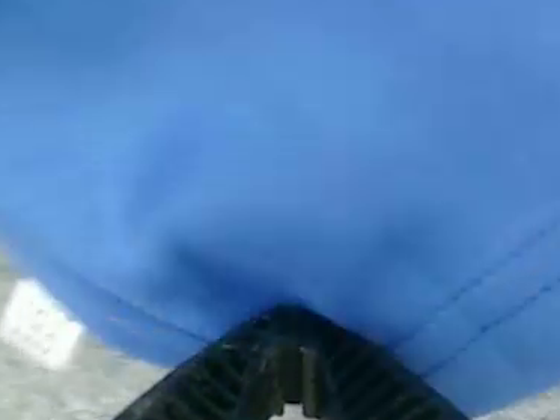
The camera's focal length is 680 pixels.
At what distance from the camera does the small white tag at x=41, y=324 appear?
16.4cm

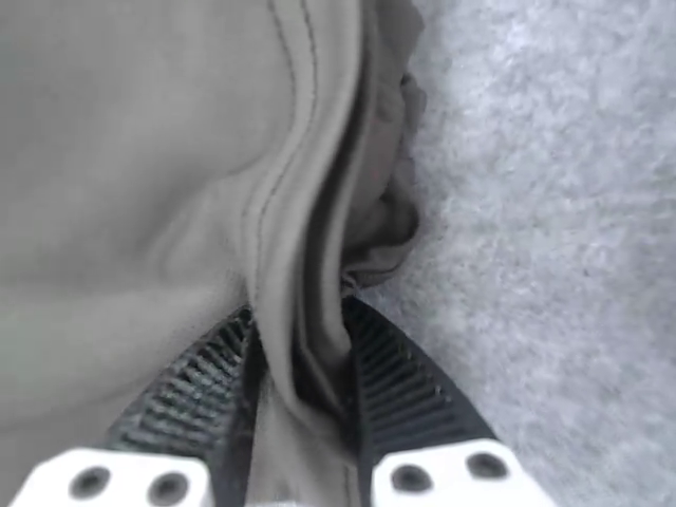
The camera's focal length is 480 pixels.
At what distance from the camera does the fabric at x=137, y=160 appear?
11.9cm

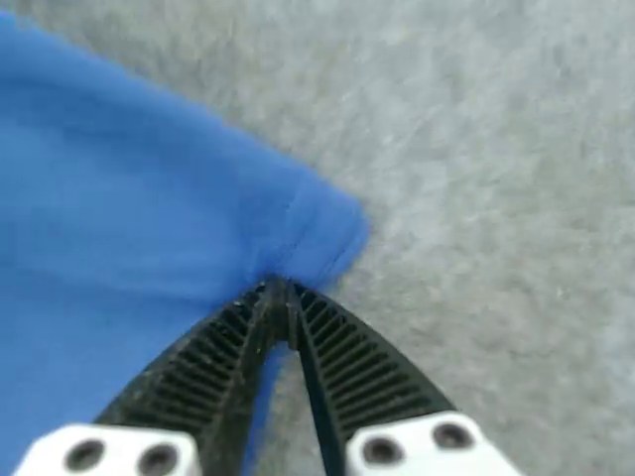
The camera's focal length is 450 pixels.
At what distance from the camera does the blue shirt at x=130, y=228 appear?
12.1cm

